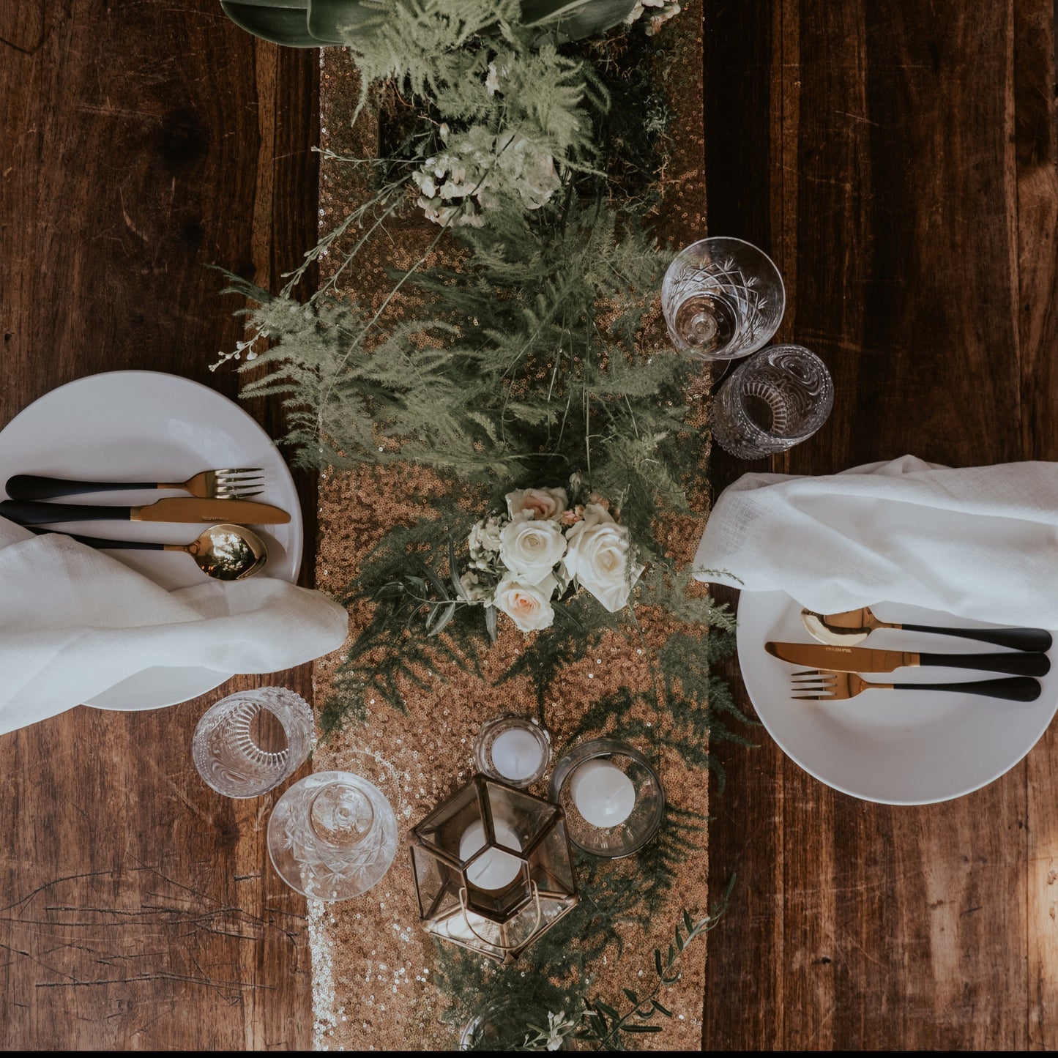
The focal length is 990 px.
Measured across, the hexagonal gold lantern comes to 13.5 cm.
